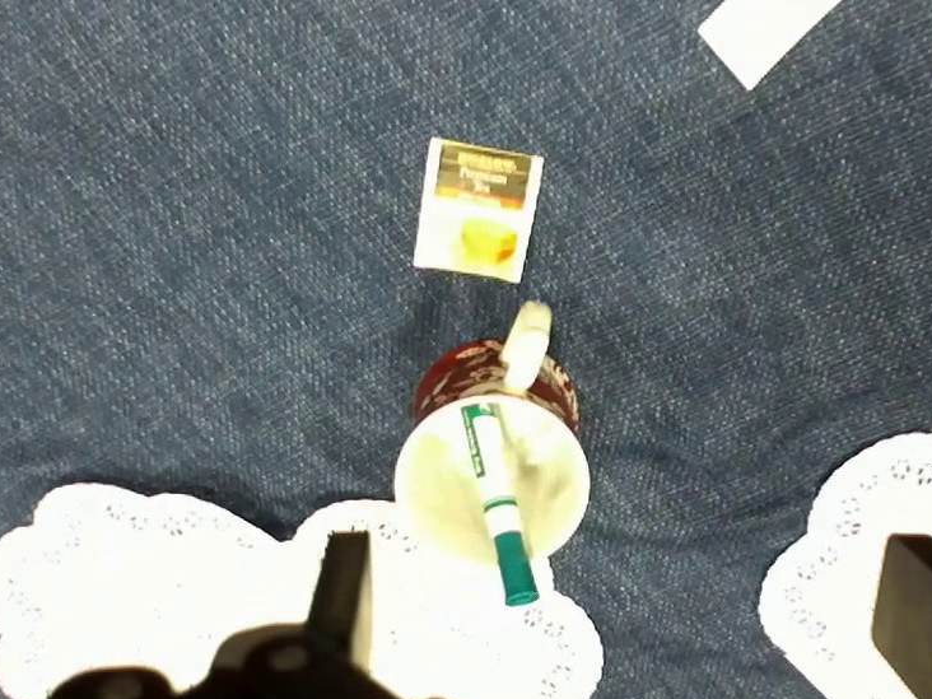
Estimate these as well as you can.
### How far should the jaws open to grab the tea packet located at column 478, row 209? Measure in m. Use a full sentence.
The tea packet located at column 478, row 209 is approximately 0.057 metres in width.

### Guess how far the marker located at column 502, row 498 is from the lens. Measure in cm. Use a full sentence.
The marker located at column 502, row 498 is at a depth of 46.8 centimetres.

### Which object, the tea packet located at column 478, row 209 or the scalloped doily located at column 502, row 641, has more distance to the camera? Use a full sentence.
Seen from the camera, of the tea packet located at column 478, row 209 and the scalloped doily located at column 502, row 641 the further one is the scalloped doily.

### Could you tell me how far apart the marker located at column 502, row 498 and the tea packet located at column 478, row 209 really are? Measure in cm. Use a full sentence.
The distance separating the marker located at column 502, row 498 and the tea packet located at column 478, row 209 is roughly 14.8 centimetres.

